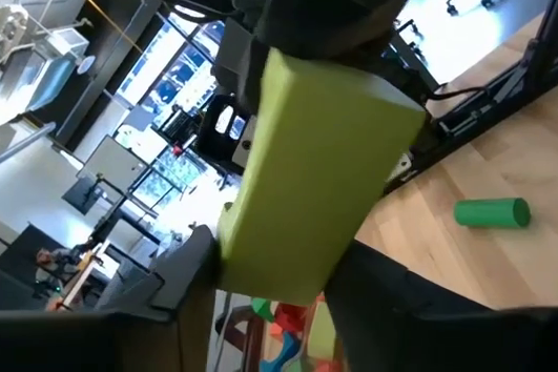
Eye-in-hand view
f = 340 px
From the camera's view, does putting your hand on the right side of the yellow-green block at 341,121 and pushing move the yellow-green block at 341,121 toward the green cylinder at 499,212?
no

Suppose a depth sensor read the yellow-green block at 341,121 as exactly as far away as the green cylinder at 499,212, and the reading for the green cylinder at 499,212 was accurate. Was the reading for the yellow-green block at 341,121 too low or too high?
too high

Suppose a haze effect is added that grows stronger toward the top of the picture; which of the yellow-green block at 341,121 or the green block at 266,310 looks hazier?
the yellow-green block

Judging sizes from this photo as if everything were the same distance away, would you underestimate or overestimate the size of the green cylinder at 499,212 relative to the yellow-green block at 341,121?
underestimate

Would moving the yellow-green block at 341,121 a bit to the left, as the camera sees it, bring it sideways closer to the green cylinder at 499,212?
no

